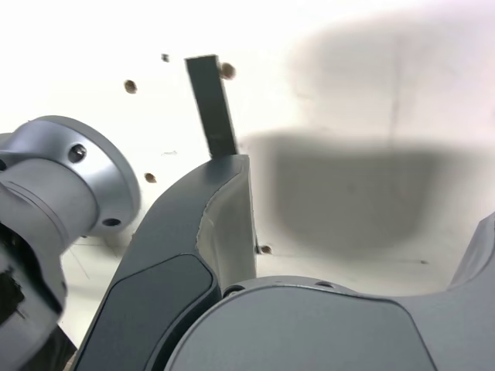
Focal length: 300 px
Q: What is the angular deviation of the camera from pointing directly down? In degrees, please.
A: 36
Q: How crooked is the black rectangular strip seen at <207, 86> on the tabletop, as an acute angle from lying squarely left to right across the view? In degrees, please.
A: 79
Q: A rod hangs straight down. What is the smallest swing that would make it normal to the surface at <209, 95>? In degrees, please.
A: 0
